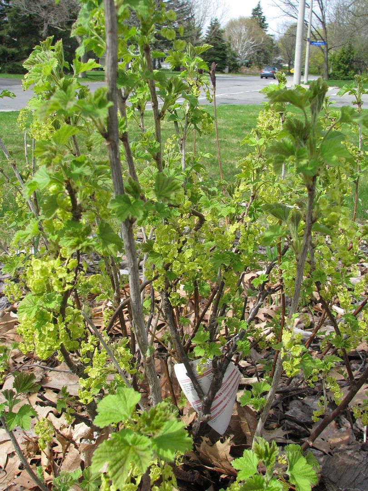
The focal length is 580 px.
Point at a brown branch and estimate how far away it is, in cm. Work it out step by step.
Location: (294, 302)
Endpoints: (258, 435), (315, 178)
Size in pixels = √((315 − 258)² + (435 − 178)²) = 263 px
Physical size ≈ 30.8 cm
Depth = focal length × physical size / size in pixels = 580 × 30.8 / 263 = 67.9 cm
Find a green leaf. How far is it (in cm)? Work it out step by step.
Location: (122, 455)
Endpoints: (92, 470), (150, 442)
Size in pixels = √((150 − 92)² + (470 − 442)²) = 64 px
Physical size ≈ 6.5 cm
Depth = focal length × physical size / size in pixels = 580 × 6.5 / 64 = 58.9 cm
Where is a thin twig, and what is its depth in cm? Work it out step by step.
Location: (109, 353)
Endpoints: (83, 312), (145, 410)
Size in pixels = √((145 − 83)² + (410 − 312)²) = 116 px
Physical size ≈ 14.7 cm
Depth = focal length × physical size / size in pixels = 580 × 14.7 / 116 = 73.5 cm
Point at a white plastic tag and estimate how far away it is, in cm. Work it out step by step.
Location: (220, 396)
Endpoints: (183, 363), (231, 413)
Size in pixels = √((231 − 183)² + (413 − 363)²) = 69 px
Physical size ≈ 11.0 cm
Depth = focal length × physical size / size in pixels = 580 × 11.0 / 69 = 92.5 cm
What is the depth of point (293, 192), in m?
0.917
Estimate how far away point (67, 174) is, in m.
0.621
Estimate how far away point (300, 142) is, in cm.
63.6
